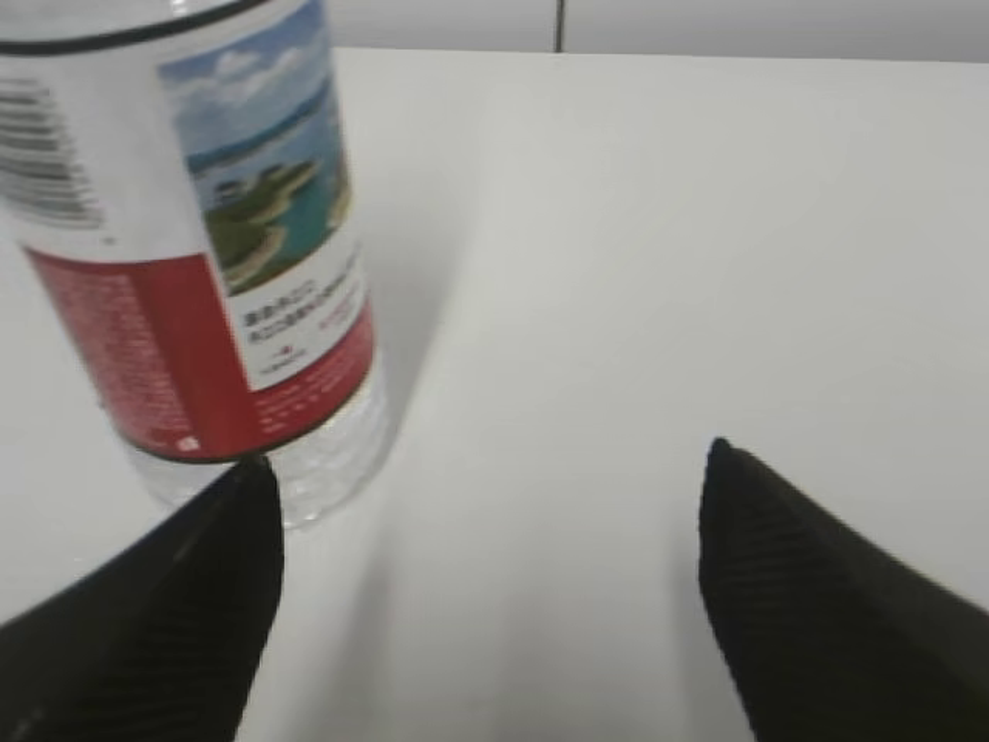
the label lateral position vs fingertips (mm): left by 48
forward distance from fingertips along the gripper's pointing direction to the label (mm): 25
